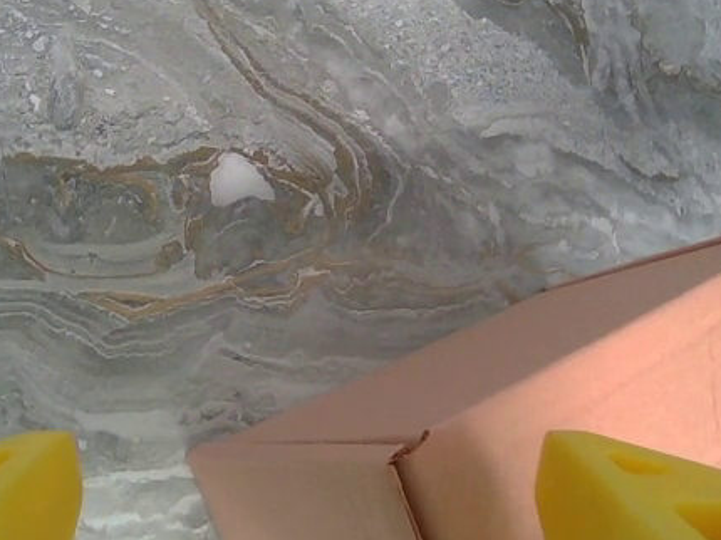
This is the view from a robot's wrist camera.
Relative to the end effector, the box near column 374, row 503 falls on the right.
